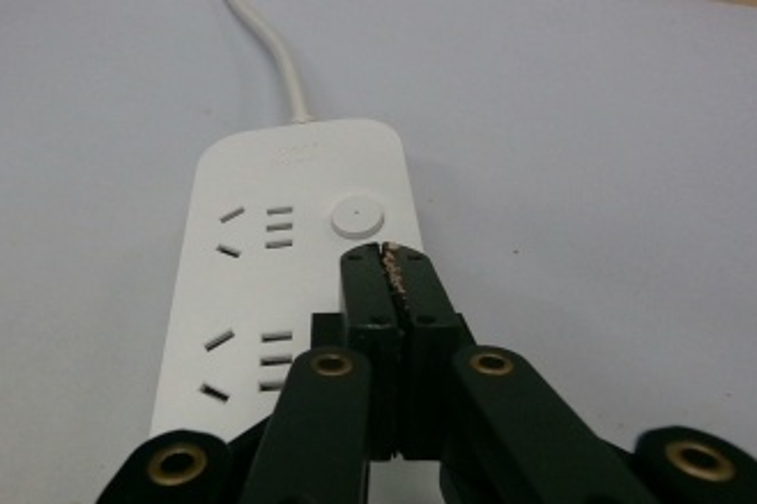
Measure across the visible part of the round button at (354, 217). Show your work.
Actual size ≈ 1.4 cm
Edge pixels: (332, 217), (383, 217)
Size in pixels = 383 − 332 = 51 px
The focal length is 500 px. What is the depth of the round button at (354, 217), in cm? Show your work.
Distance = focal length × actual size ÷ size in pixels = 500 × 1.4 ÷ 51 = 13.7 cm
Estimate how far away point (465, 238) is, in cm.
17.0
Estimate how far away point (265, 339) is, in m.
0.12
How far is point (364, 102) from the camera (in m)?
0.23
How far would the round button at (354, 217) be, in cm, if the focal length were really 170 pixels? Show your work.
Distance = focal length × actual size ÷ size in pixels = 170 × 1.4 ÷ 51 = 4.7 cm
